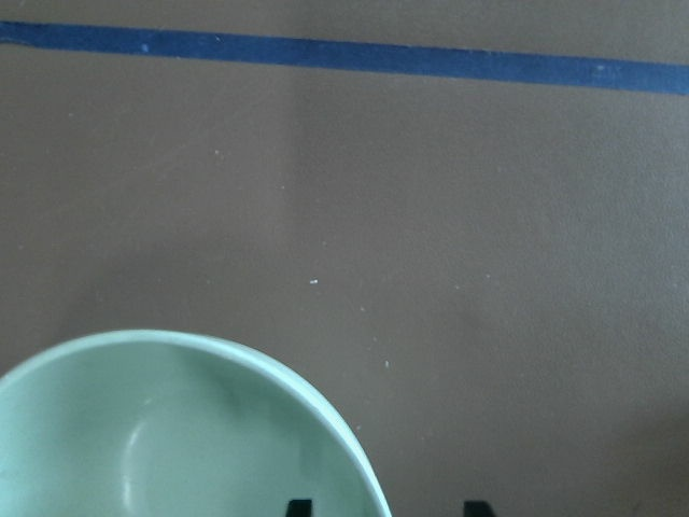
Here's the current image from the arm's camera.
Point (x=116, y=263) is how far from the camera? Report lengths in centimetres. Round it.
=> About 19 centimetres from the camera.
Is point (x=391, y=385) less than 40 centimetres from the camera? (Y/N)
=> Y
Guess how far point (x=484, y=82) is from the lens. Report lengths in centimetres. Round it.
=> About 18 centimetres from the camera.
Taking depth into account, what's the distance between point (x=116, y=263) and point (x=403, y=469)? Report lengths in centimetres. Round it.
=> Looks like 13 centimetres.
how far away is point (x=315, y=255) from the camera in this shot
Report lengths in centimetres. Round it.
=> I'd estimate 18 centimetres.
